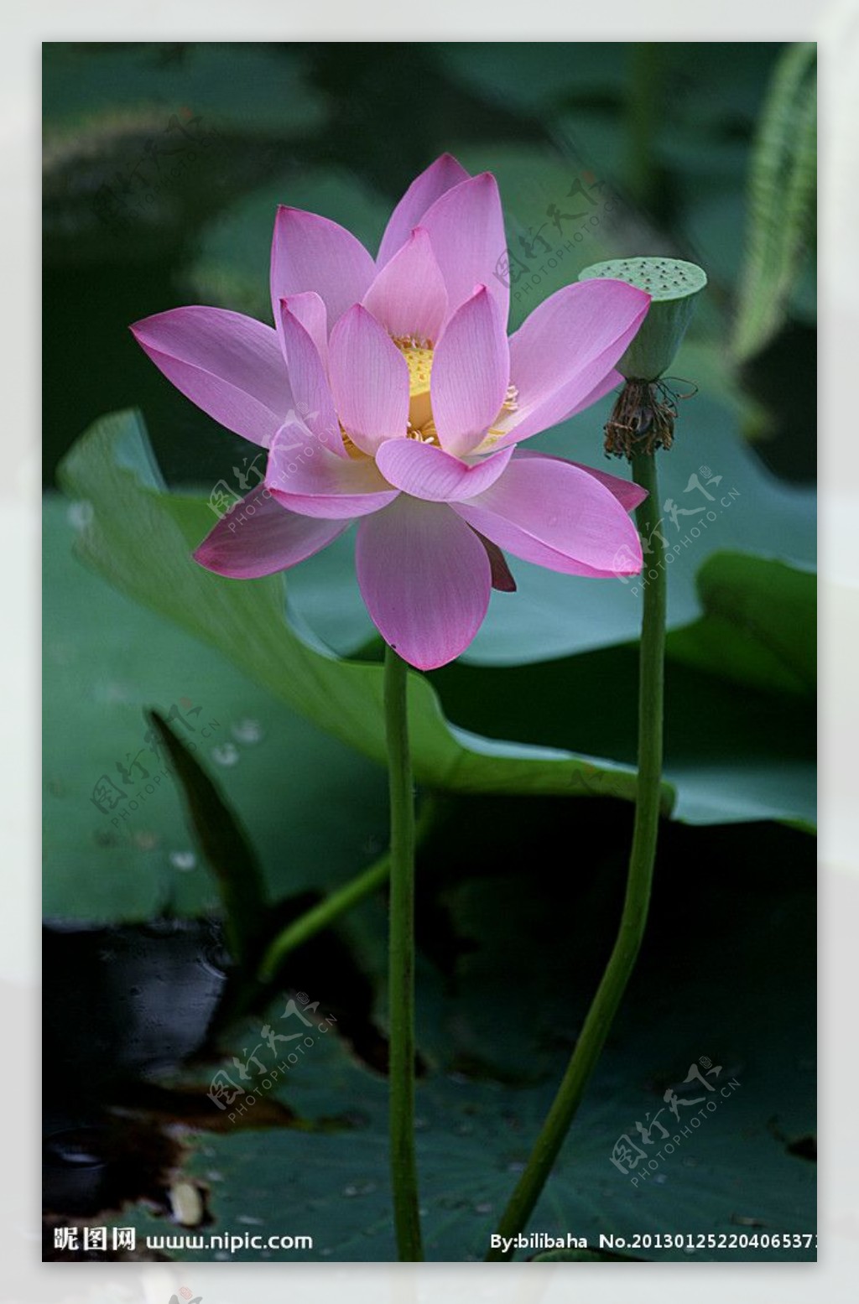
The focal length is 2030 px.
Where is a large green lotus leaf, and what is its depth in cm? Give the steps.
Position in the image: (506, 1124)
Endpoints: (120, 1218), (814, 1078)
Apparent size = √((814 − 120)² + (1218 − 1078)²) = 708 px
Physical size ≈ 31.3 cm
Depth = focal length × physical size / apparent size = 2030 × 31.3 / 708 = 89.7 cm
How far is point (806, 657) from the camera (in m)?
0.910
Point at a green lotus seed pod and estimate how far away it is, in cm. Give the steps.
Position in the image: (663, 309)
Endpoints: (654, 258), (654, 380)
Apparent size = 380 − 258 = 122 px
Physical size ≈ 4.9 cm
Depth = focal length × physical size / apparent size = 2030 × 4.9 / 122 = 81.5 cm
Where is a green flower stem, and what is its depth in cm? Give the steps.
Position in the image: (637, 876)
Endpoints: (506, 1254), (649, 459)
Apparent size = √((649 − 506)² + (1254 − 459)²) = 808 px
Physical size ≈ 35.2 cm
Depth = focal length × physical size / apparent size = 2030 × 35.2 / 808 = 88.4 cm
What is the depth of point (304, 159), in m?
0.902
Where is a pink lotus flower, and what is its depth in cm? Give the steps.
Position in the image: (409, 413)
Endpoints: (273, 279), (637, 573)
Apparent size = √((637 − 273)² + (573 − 279)²) = 468 px
Physical size ≈ 18.7 cm
Depth = focal length × physical size / apparent size = 2030 × 18.7 / 468 = 81.1 cm
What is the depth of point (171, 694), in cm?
90.4
